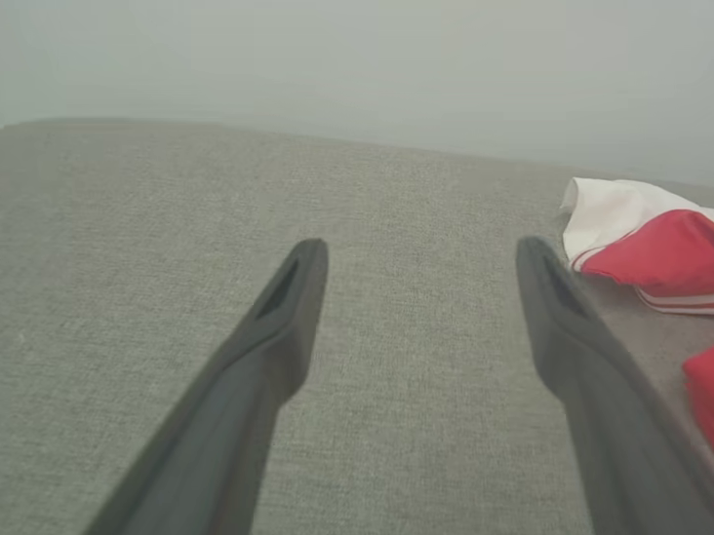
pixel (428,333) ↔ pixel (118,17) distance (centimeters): 53.5
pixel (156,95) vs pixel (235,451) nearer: pixel (235,451)
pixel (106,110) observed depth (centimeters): 62.2
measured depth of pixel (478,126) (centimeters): 55.8
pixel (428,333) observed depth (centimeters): 23.4
